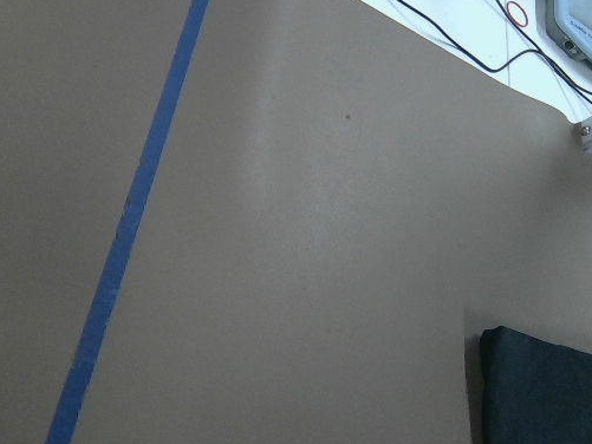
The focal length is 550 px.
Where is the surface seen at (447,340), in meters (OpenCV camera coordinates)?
(0.098, 0.077, 0.361)

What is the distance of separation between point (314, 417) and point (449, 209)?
18.9cm

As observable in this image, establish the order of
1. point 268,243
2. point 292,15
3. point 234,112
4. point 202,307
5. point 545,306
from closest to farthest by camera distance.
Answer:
point 202,307
point 268,243
point 234,112
point 292,15
point 545,306

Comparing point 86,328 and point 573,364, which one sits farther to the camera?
point 573,364

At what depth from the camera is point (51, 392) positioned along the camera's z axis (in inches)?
9.31

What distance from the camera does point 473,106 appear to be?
1.526ft

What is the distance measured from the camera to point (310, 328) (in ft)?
1.027

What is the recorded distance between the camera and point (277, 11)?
0.389 metres

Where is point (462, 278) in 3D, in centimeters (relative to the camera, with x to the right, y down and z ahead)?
(11.6, 3.9, 38.8)

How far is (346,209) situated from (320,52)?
12.1 cm

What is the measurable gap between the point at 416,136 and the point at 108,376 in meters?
0.278

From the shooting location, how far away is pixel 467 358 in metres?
0.364

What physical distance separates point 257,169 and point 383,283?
10.8 centimetres

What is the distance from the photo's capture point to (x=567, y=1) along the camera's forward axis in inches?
31.61

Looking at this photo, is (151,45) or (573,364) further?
(573,364)

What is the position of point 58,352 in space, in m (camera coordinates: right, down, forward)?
(-0.107, 0.059, 0.243)

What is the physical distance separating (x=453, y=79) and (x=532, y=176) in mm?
105

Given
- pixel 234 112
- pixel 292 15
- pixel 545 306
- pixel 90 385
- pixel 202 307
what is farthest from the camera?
pixel 545 306

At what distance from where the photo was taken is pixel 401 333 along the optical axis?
34.5cm

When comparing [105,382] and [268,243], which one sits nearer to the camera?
[105,382]

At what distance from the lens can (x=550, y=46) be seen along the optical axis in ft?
2.588

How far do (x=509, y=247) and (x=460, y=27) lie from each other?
376 mm

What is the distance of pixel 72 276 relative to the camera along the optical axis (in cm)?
25.8
